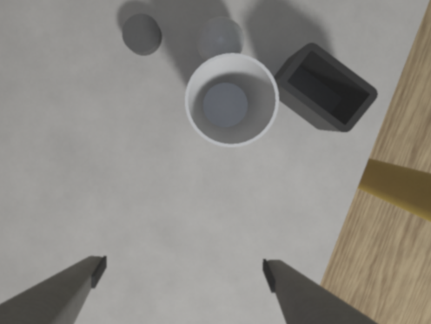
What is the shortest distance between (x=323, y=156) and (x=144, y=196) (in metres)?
0.239

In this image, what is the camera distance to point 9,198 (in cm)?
44.0

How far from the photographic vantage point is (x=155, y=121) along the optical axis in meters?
0.432

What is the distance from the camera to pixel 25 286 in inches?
17.96

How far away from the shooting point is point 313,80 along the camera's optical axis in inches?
16.85

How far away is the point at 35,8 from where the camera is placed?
407 mm

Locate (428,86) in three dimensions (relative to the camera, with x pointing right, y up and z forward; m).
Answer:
(0.643, 0.232, 1.066)

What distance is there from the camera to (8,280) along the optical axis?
45.5 centimetres

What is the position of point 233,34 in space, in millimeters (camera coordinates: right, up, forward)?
(19, 144, 369)

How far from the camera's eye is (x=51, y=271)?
45.5 cm

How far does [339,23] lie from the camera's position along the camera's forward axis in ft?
1.387

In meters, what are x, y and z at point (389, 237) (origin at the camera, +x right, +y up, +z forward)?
(0.540, -0.231, 1.124)

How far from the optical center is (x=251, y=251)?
45.8 cm

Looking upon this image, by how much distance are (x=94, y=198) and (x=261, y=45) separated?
29.8 centimetres
